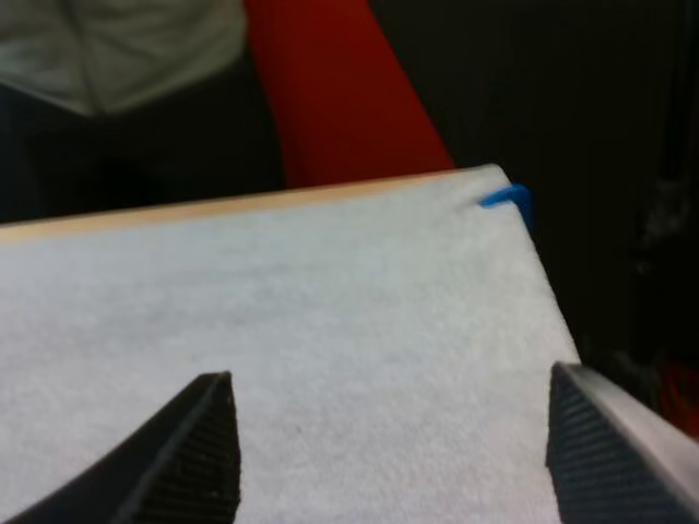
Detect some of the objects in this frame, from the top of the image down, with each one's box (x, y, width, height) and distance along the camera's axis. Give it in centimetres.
red cloth: [246, 0, 208, 187], 94.7 cm
blue plastic clip: [478, 183, 55, 51], 73.3 cm

